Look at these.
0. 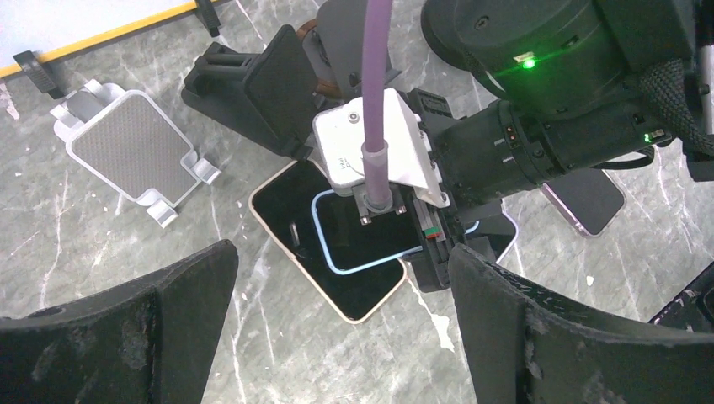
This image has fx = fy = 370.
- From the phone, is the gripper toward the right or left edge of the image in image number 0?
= left
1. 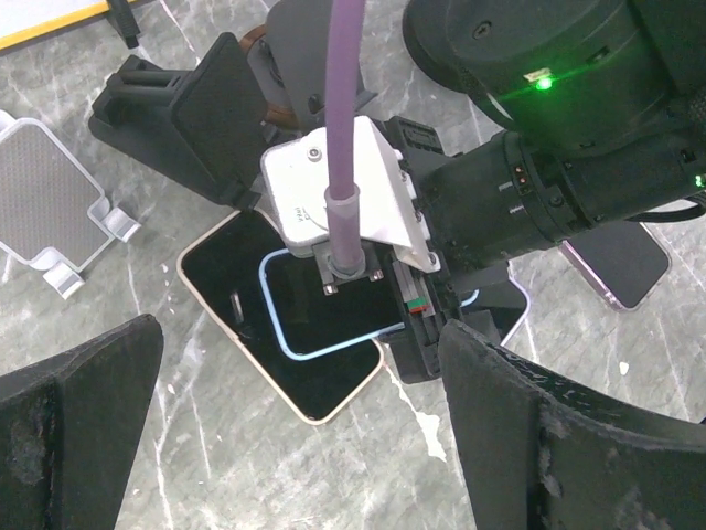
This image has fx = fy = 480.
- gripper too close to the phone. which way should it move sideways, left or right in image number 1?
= left
